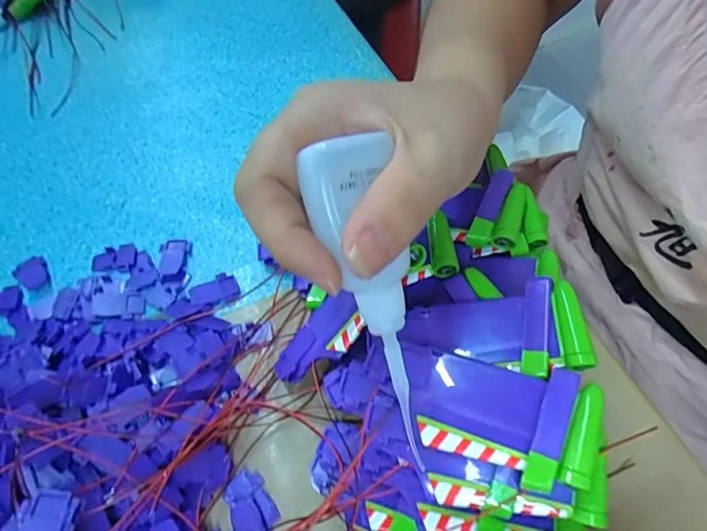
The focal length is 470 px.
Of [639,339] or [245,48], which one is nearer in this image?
[639,339]

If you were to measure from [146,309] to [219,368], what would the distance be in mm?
61

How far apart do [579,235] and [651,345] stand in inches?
3.99

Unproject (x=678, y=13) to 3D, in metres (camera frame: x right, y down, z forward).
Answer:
(0.148, -0.114, 0.214)

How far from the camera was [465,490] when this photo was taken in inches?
7.14

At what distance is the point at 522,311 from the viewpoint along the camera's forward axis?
203 mm

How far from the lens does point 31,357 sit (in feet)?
0.748

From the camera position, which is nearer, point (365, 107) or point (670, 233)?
point (365, 107)

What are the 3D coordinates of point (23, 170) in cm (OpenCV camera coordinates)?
(-22.3, -6.4, 31.9)

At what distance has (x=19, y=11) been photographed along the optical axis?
374mm

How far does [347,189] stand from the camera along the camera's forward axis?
147 millimetres

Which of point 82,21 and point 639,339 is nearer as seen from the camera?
point 639,339

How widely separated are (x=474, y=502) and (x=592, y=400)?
2.32 inches

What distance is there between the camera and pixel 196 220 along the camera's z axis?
0.973ft

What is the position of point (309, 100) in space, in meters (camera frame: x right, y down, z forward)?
(-0.015, -0.056, 0.159)

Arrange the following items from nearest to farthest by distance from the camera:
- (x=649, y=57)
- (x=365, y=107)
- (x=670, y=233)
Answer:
1. (x=365, y=107)
2. (x=649, y=57)
3. (x=670, y=233)

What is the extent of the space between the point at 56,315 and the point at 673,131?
1.077 ft

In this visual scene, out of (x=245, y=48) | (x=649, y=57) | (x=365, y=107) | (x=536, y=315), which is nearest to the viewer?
(x=365, y=107)

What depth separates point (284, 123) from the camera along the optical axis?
15.4cm

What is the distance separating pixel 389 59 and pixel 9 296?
84.4 centimetres

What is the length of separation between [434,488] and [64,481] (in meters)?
0.155

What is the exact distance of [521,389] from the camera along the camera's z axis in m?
0.185

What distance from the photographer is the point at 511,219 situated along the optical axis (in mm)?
234
